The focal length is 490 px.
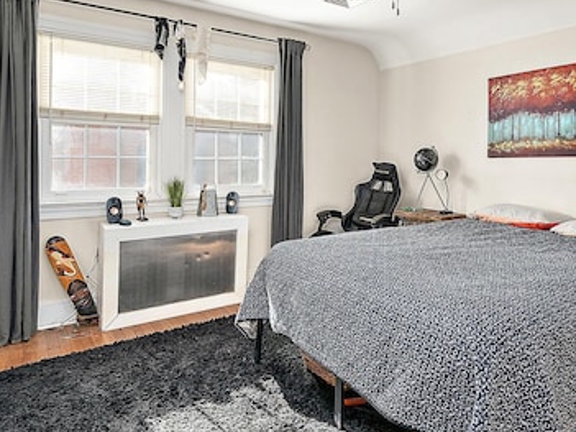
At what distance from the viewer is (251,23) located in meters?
4.49

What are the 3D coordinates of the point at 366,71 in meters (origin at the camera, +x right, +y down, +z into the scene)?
(0.88, -1.58, 5.23)

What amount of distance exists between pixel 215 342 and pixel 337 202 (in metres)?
2.26

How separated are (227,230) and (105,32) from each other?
5.74 feet

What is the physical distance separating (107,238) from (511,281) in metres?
2.81

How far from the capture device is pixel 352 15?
4.17m

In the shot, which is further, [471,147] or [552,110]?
[471,147]

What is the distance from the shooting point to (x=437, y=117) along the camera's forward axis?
4.62 meters

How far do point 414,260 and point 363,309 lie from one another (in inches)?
22.8

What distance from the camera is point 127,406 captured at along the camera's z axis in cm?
255

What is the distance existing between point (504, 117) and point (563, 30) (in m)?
0.80

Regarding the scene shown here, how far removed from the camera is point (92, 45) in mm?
3913

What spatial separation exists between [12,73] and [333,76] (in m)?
2.73

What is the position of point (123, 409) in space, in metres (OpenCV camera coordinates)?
(-0.76, 0.93, 2.52)

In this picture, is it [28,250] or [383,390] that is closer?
[383,390]

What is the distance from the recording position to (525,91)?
371 centimetres

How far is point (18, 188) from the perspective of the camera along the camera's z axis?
358 cm

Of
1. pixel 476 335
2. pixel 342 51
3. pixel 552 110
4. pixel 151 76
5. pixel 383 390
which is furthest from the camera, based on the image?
pixel 342 51

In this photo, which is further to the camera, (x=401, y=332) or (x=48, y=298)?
(x=48, y=298)

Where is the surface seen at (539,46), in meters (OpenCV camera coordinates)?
(2.04, -1.38, 3.65)

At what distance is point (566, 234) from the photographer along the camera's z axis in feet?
10.1

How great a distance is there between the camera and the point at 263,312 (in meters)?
2.70

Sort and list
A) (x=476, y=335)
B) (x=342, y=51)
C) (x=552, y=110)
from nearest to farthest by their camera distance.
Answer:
(x=476, y=335) → (x=552, y=110) → (x=342, y=51)
